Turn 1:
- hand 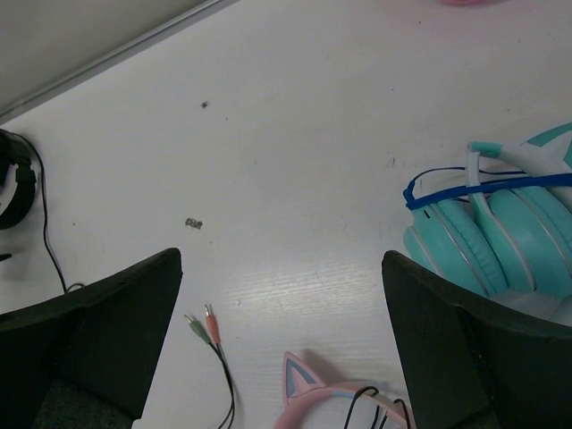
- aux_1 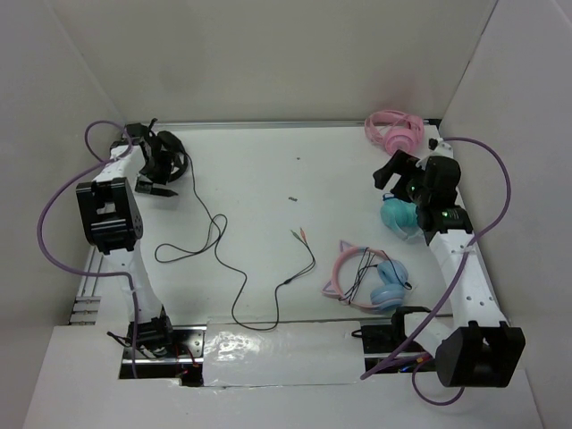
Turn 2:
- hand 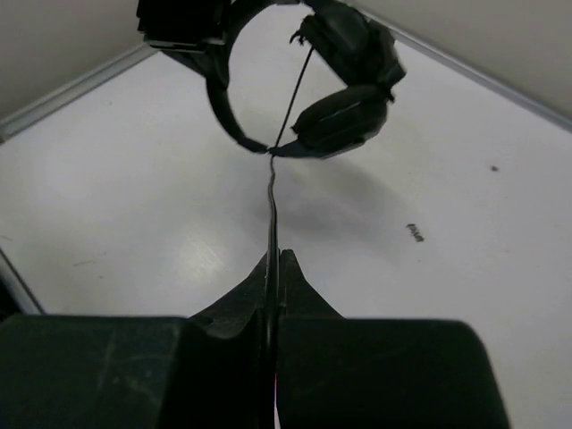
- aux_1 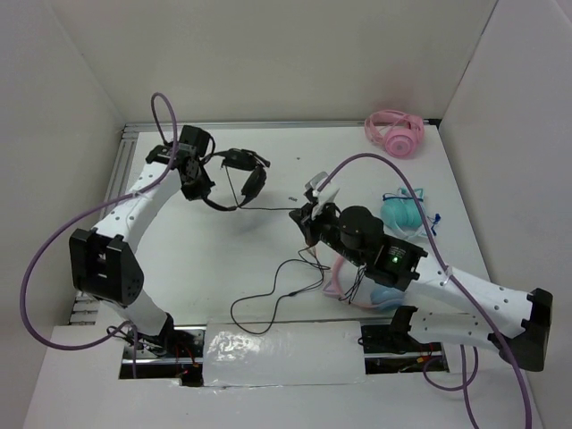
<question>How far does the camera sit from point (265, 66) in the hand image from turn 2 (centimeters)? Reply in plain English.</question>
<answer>The camera is 61.2 centimetres from point (265, 66) in the hand image from turn 2.</answer>
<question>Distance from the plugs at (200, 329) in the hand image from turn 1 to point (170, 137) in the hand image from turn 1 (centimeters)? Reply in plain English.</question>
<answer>My estimate is 27.3 centimetres.</answer>
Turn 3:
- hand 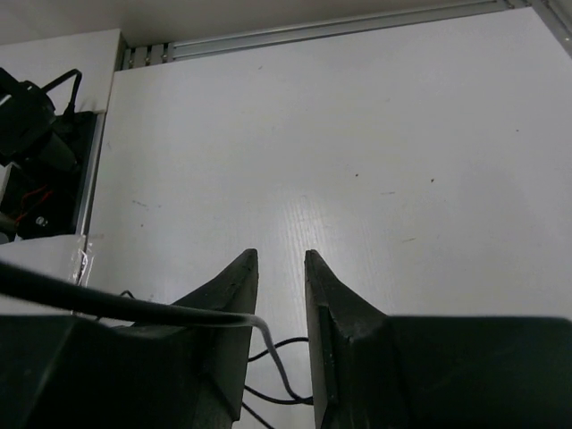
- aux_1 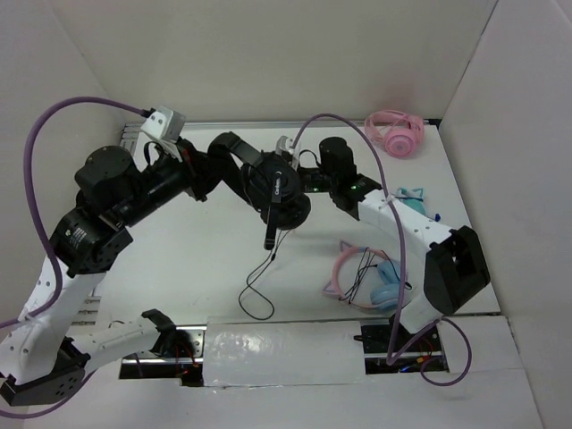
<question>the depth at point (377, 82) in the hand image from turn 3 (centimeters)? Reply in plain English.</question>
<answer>Roughly 51.5 centimetres from the viewpoint.</answer>
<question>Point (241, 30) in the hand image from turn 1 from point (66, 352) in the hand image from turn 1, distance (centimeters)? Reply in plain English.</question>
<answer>I'd say 50.0 centimetres.</answer>
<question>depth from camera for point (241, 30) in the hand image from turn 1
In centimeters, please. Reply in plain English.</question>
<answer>48.7 centimetres, roughly.</answer>
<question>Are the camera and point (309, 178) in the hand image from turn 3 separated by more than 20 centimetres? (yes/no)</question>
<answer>yes</answer>
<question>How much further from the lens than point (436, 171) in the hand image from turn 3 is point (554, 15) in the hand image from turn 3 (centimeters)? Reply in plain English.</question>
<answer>Depth difference is 13.9 centimetres.</answer>
